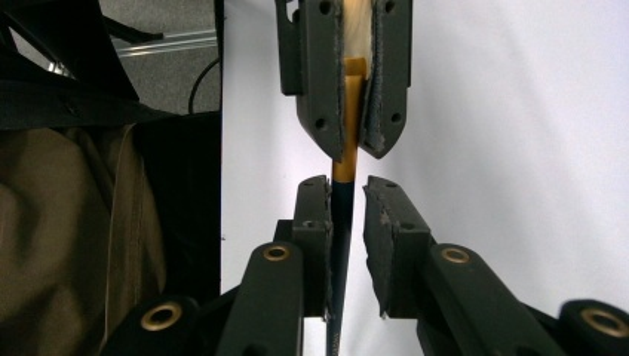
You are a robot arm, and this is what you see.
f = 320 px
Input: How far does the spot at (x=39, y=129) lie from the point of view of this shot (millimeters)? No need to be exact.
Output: about 275 mm
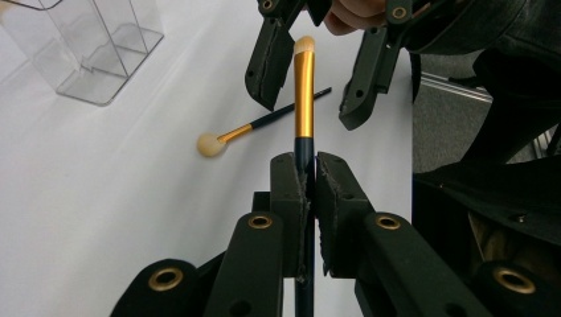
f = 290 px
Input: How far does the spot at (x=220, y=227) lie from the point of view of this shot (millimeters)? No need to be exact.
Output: about 230 mm
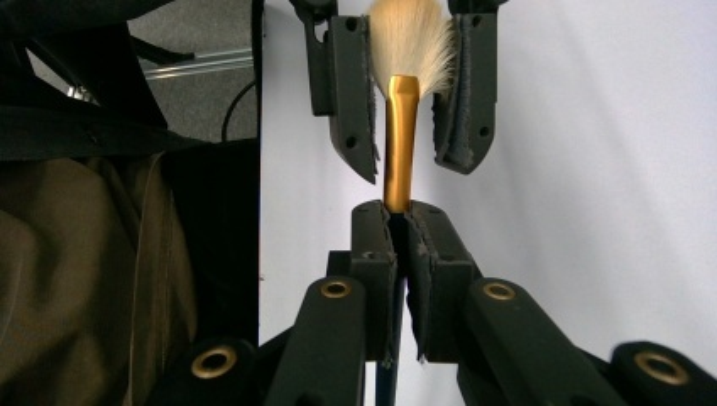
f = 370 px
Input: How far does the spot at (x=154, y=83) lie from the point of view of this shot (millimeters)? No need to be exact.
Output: about 1072 mm
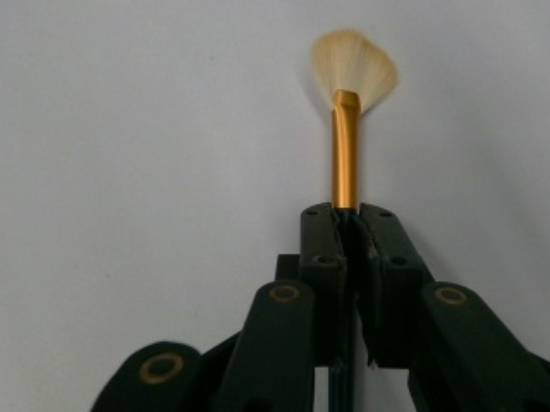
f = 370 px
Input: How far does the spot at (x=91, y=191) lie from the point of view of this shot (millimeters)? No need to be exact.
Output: about 118 mm
